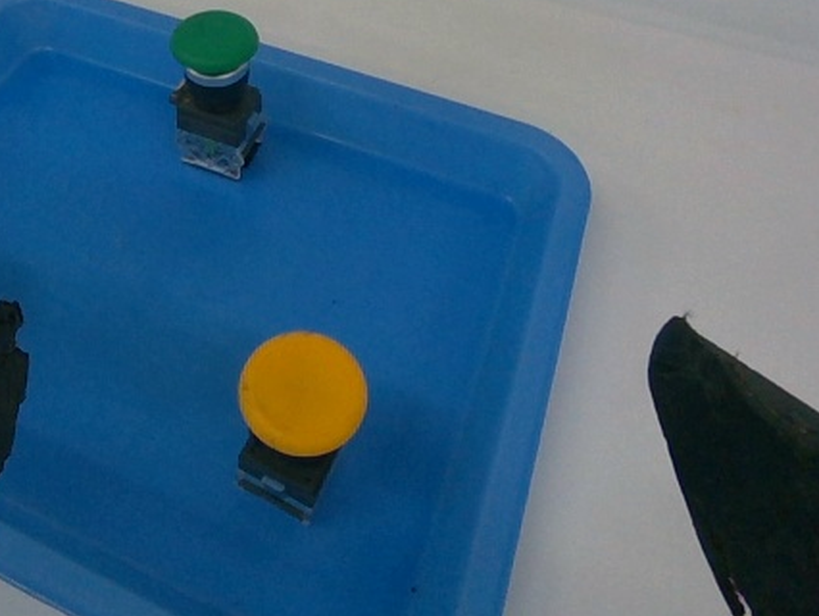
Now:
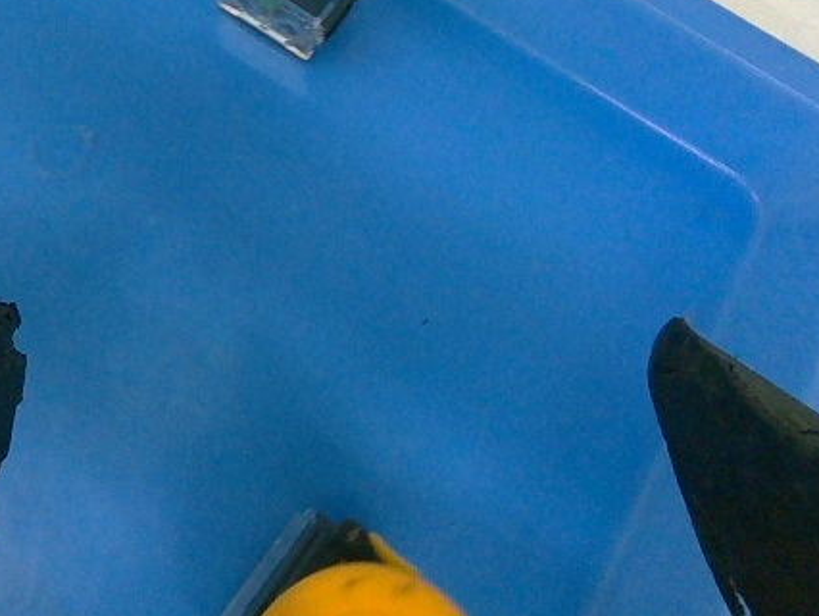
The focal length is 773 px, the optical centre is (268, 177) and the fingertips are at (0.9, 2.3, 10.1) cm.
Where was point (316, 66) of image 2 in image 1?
[245, 182]
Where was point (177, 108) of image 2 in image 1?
[168, 218]
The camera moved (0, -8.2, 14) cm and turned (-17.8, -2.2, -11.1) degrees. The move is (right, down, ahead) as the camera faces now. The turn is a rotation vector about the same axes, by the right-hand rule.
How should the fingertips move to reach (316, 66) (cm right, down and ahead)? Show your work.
Same point in image 1: (245, 182)
Lens distortion: small
With the camera's turn undone = (245, 182) rotated by (17.8, 2.2, 11.1) degrees = (298, -66)
Shift in y = -66 - 66 = -132 px
Pixels from centre = -66 - 177 = -243 px
Depth = (focal length * move down - pixels from centre * move ahead) / shift = (773 * (-8.2) - (-243) * 14) / (-132) = (-6338.6 - (-3402)) / (-132) = -2936.6 / (-132) = 22.2 cm
Right of the camera = (x - centre x) * depth / focal length = (316 - 268) * 22.2 / 773 = 1.4 cm
Down from the camera = (y - centre y) * depth / focal length = (66 - 177) * 22.2 / 773 = -3.2 cm
Offset = (right, down, depth) - fingertips = (1.4, -3.2, 22.2) - (0.9, 2.3, 10.1) = (0.5, -5.5, 12.1) cm
Between the fingers? no
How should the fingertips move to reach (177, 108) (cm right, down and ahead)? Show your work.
Same point in image 1: (168, 218)
Lens distortion: small
With the camera's turn undone = (168, 218) rotated by (17.8, 2.2, 11.1) degrees = (213, -43)
Shift in y = -43 - 108 = -151 px
Pixels from centre = -43 - 177 = -220 px
Depth = (focal length * move down - pixels from centre * move ahead) / shift = (773 * (-8.2) - (-220) * 14) / (-151) = (-6338.6 - (-3080)) / (-151) = -3258.6 / (-151) = 21.6 cm
Right of the camera = (x - centre x) * depth / focal length = (177 - 268) * 21.6 / 773 = -2.5 cm
Down from the camera = (y - centre y) * depth / focal length = (108 - 177) * 21.6 / 773 = -1.9 cm
Offset = (right, down, depth) - fingertips = (-2.5, -1.9, 21.6) - (0.9, 2.3, 10.1) = (-3.4, -4.2, 11.5) cm
Between the fingers? no
